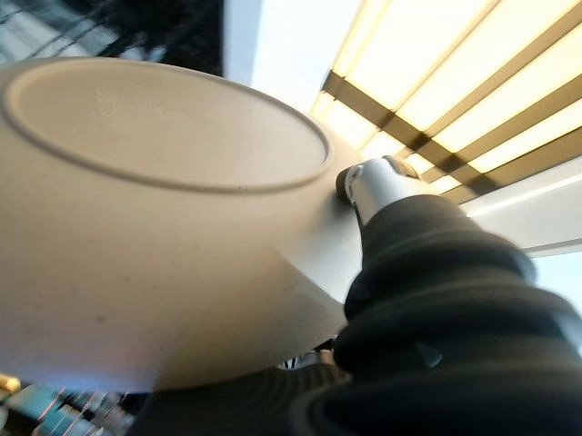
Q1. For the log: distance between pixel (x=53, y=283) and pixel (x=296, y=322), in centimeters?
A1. Roughly 6.2 centimeters.

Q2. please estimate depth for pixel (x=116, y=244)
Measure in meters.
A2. Roughly 0.067 meters.

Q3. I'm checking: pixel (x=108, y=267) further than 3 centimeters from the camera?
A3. Yep.

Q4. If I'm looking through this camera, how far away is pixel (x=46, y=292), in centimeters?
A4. Roughly 6.5 centimeters.

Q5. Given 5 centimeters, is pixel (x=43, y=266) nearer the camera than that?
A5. Nope.

